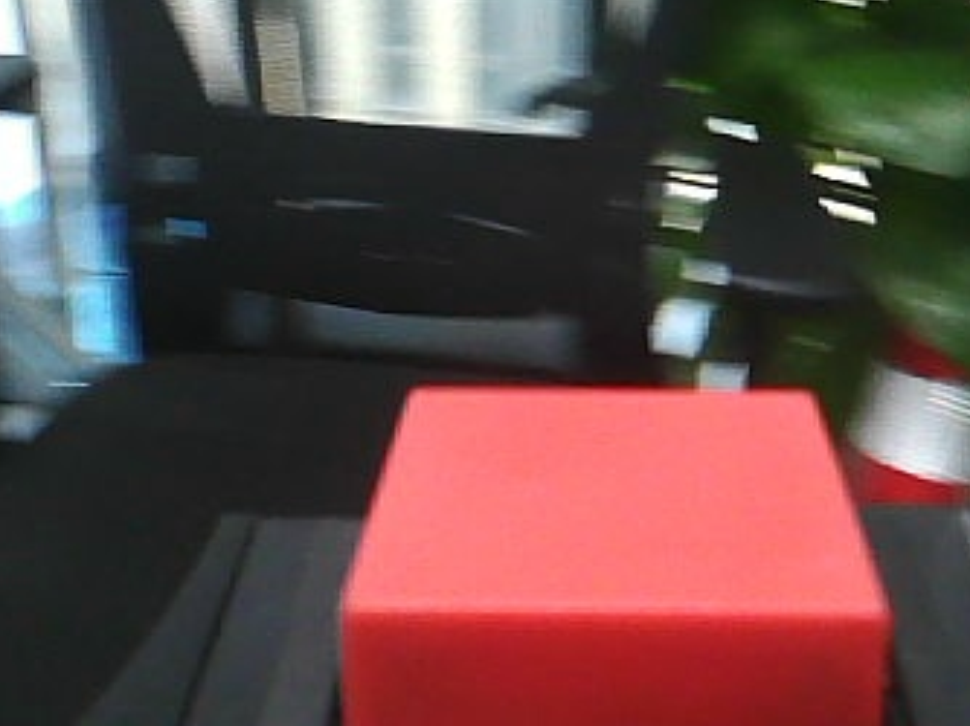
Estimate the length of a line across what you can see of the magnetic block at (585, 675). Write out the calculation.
Real size ≈ 3.1 cm
Edge pixels: (344, 675), (884, 675)
Apparent size = 884 − 344 = 540 px
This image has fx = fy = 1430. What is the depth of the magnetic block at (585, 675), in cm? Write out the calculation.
Depth = focal length × real size ÷ apparent size = 1430 × 3.1 ÷ 540 = 8.2 cm
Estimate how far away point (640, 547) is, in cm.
8.6
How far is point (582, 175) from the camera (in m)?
1.217
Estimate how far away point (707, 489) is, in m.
0.092
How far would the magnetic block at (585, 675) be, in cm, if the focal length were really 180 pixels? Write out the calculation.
Depth = focal length × real size ÷ apparent size = 180 × 3.1 ÷ 540 = 1.0 cm
